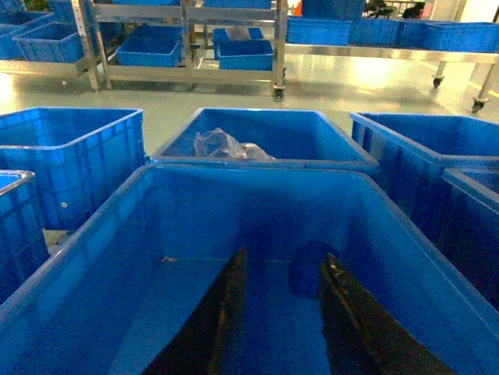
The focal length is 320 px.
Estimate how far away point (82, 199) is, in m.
0.583
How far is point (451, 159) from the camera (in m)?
0.468
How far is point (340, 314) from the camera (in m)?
0.077
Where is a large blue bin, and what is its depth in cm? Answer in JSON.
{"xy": [324, 148], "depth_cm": 76.7}
